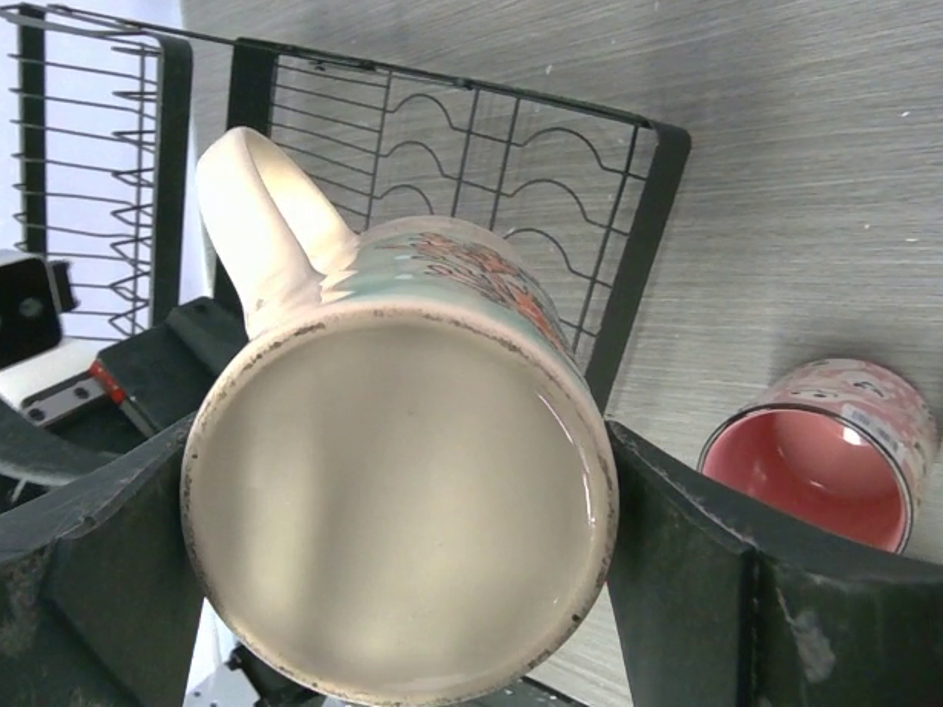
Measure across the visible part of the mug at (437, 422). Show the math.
Actual size ≈ 6.5 cm
Edge pixels: (199, 411), (606, 431)
Apparent size = √((606 − 199)² + (431 − 411)²) = 407 px
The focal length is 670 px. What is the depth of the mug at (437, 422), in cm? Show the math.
Distance = focal length × actual size / apparent size = 670 × 6.5 / 407 = 10.7 cm
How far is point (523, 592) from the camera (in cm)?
10.9
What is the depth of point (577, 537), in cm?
10.7
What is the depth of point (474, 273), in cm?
13.1
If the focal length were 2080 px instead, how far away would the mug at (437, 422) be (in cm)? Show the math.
Distance = focal length × actual size / apparent size = 2080 × 6.5 / 407 = 33.2 cm
